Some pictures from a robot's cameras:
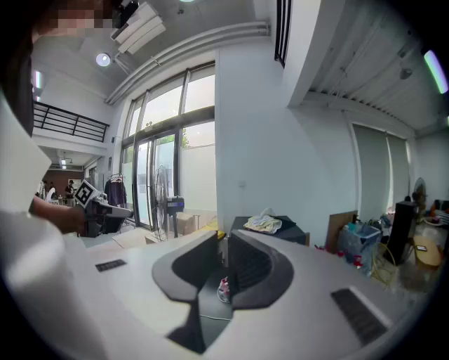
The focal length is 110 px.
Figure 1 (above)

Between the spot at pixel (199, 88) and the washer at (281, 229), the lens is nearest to the washer at (281, 229).
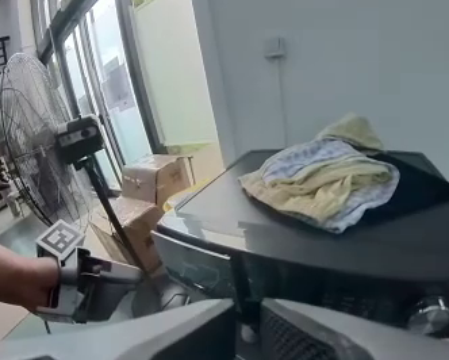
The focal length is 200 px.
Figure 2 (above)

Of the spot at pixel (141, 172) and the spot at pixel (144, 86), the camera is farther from the spot at pixel (144, 86).
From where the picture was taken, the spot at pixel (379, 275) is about 0.19 m away.
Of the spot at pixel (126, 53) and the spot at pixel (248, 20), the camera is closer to the spot at pixel (248, 20).
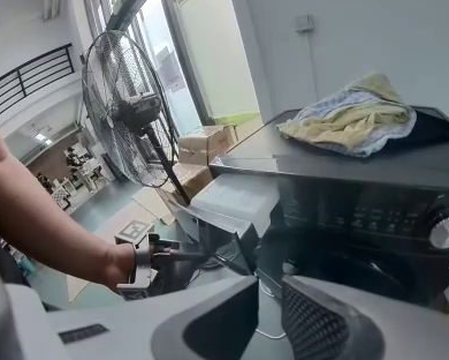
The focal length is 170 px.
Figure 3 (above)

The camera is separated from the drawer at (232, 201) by 0.34 m.
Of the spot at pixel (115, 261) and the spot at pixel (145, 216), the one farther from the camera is the spot at pixel (145, 216).
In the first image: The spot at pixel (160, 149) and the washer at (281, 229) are 2.82 m apart.
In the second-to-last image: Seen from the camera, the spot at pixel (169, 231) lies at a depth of 0.40 m.
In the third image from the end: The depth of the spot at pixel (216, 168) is 1.59 m.
